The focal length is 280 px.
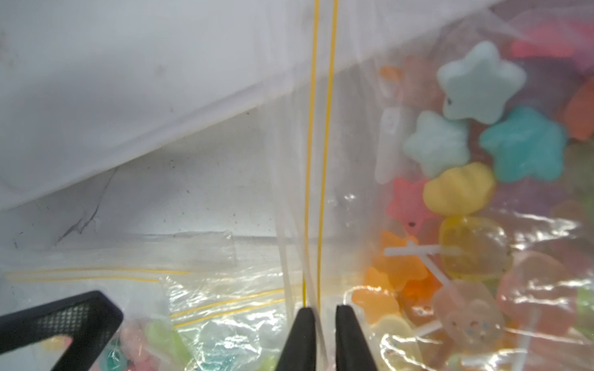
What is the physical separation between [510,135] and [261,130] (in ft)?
0.323

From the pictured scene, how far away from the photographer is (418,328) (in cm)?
11.0

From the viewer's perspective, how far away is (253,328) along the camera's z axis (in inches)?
6.36

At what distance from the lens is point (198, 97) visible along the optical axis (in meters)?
0.138

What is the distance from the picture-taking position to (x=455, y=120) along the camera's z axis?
0.294 feet

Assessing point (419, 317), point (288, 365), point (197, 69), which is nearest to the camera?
point (288, 365)

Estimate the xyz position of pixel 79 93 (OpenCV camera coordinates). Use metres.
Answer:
(-0.124, -0.050, 0.167)

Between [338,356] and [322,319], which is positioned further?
[322,319]

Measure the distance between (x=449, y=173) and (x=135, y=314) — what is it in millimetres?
200

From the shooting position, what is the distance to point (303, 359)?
0.073 metres

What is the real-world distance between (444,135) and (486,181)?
0.064ft

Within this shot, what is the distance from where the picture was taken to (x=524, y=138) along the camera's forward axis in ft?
0.252

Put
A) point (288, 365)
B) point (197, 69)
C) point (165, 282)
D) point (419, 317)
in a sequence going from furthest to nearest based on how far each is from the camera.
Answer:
point (165, 282) > point (197, 69) > point (419, 317) > point (288, 365)

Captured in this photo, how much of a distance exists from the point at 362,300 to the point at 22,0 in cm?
24.1

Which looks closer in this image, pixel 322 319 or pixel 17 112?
pixel 322 319

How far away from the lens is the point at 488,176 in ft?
0.277

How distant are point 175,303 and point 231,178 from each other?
0.086 m

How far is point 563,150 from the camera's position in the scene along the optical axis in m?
0.073

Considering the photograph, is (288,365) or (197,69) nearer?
(288,365)

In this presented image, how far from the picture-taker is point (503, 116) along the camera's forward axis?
8.2 cm

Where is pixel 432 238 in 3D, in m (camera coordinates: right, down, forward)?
(0.051, 0.018, 0.100)

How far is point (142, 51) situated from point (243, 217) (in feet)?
0.307

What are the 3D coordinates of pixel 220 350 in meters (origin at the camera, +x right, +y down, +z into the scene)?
(-0.043, 0.088, 0.171)
